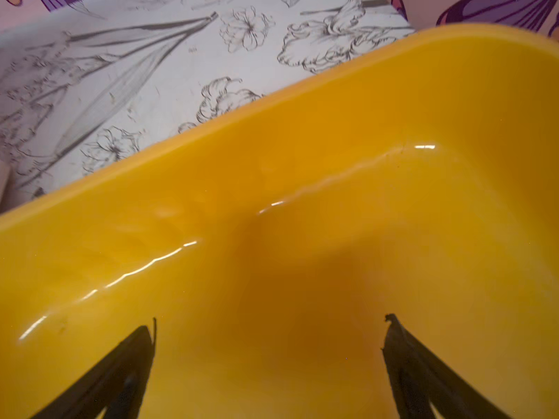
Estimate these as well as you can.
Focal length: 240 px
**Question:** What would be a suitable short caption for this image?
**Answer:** Gripper over an empty yellow tub

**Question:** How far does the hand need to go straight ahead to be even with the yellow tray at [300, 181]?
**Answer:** 0.088 meters

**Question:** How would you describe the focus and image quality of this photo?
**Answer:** The image is somewhat soft and grainy, with a few bright glints of reflected light.

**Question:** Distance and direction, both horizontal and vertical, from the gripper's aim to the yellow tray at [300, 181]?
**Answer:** right: 0.022 meters and up: 0.030 meters

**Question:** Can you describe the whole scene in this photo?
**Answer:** A glossy plastic container with an empty interior fills most of the view, and two dark gripper tips reach in from the bottom edge. Behind it is a pale surface printed with line-drawn flowers, with bits of a pink and purple pattern at the top.

